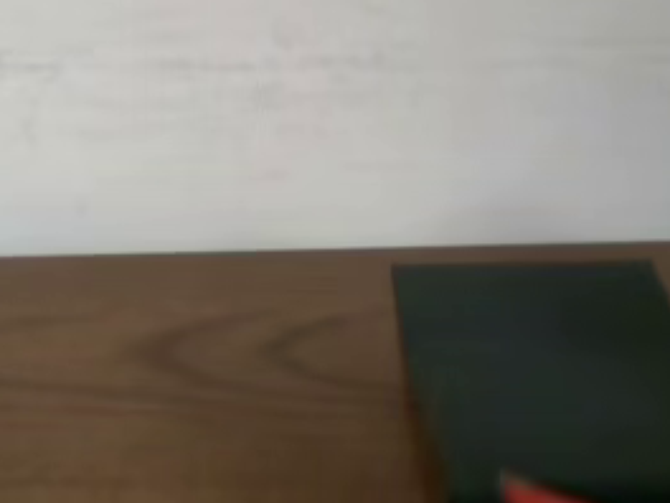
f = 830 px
how far away is the spot at (633, 191) from the camera in this shot
0.674 meters
does the spot at (26, 100) exceed 1 meter in distance from the camera
Reply YES or NO.
NO
Could you work out the distance between the spot at (381, 95) and the spot at (633, 191)?
0.221 meters
So how far away from us is the spot at (110, 318) in this picture?
0.595 meters
Which of the spot at (650, 433) and the spot at (445, 321) is at the front, depth-wise?
the spot at (650, 433)
